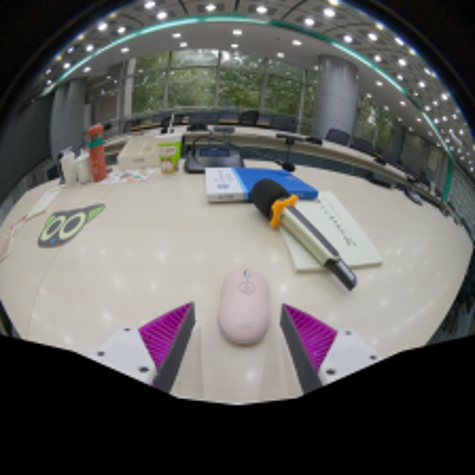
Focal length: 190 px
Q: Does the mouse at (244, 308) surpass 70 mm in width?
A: no
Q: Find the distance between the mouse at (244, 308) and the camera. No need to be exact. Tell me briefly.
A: The distance from the camera to the mouse at (244, 308) is 0.19 m.
